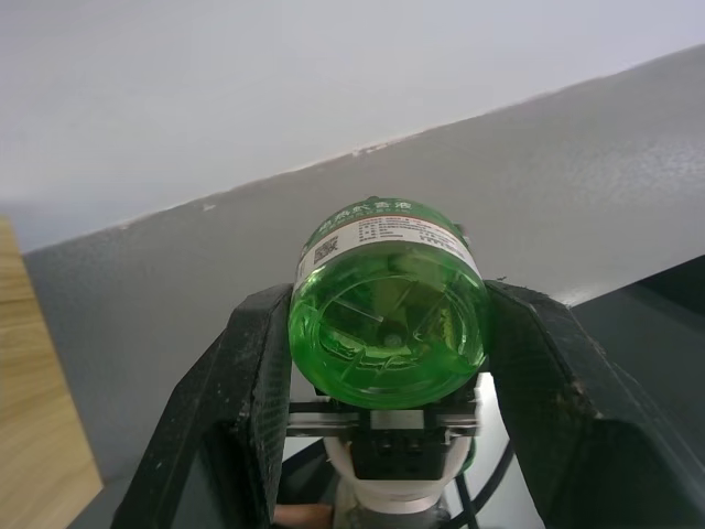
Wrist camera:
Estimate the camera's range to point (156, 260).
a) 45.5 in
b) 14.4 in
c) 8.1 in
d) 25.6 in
d

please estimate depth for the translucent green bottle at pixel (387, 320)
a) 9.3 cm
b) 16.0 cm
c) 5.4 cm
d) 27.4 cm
a

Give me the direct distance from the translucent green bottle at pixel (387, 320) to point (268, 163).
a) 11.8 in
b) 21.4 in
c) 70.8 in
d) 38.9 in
b

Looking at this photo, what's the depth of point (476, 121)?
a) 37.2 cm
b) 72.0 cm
b

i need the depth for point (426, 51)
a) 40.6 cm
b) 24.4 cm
a

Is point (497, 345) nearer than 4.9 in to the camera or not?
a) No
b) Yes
b

